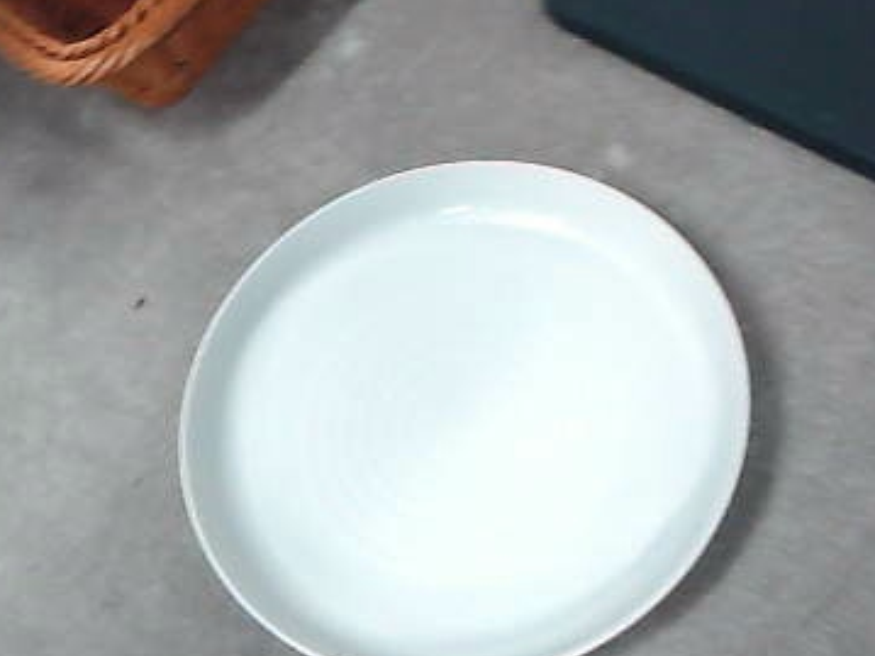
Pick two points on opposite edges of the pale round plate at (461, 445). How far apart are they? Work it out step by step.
Real size ≈ 18.5 cm
Edge pixels: (181, 424), (747, 424)
Size in the image = 747 - 181 = 566 px
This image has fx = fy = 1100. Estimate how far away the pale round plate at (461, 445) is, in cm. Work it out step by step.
Depth = focal length * real size / size in the image = 1100 * 18.5 / 566 = 36.0 cm
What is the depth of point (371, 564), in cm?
36.3
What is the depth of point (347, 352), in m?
0.40
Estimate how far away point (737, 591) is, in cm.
32.5
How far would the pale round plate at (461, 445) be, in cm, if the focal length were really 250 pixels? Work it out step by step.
Depth = focal length * real size / size in the image = 250 * 18.5 / 566 = 8.2 cm
